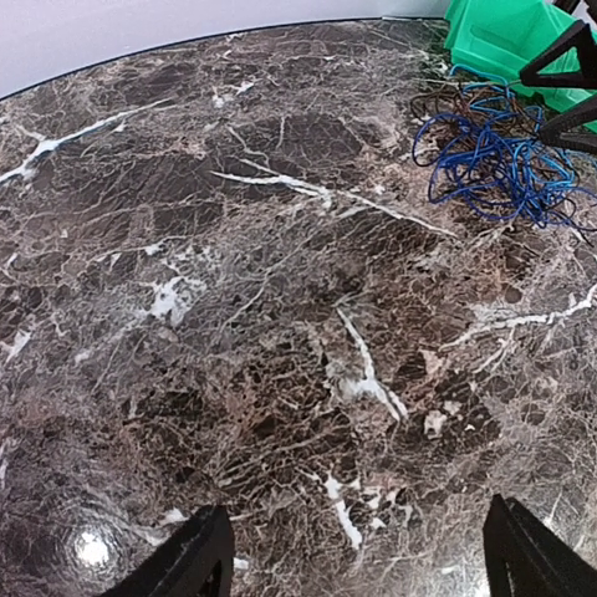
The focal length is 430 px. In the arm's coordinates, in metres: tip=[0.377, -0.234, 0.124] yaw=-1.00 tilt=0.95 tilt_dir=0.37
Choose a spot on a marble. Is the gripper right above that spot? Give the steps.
Marble: pixel (226, 307)
Going straight down, the gripper lands at: (296, 519)
Gap right in the image ≈ -0.043 m
Gap up in the image ≈ 0.107 m
Image right, in the arm's axes = (cos(yaw), sin(yaw)) = (cos(-1.00), sin(-1.00)) = (0.540, -0.841)
Image up, in the arm's axes = (-sin(yaw), cos(yaw)) = (0.841, 0.540)
Move = gap right * image right + gap up * image up = -0.043 * (0.540, -0.841) + 0.107 * (0.841, 0.540) = (0.067, 0.094) m
New position = tip + move = (0.377, -0.234) + (0.067, 0.094) = (0.444, -0.140) m
Length of the move = sqrt(0.067^2 + 0.094^2) = 0.115 m
Lined up (within 0.02 m)? 0.115 >= 0.02, so no
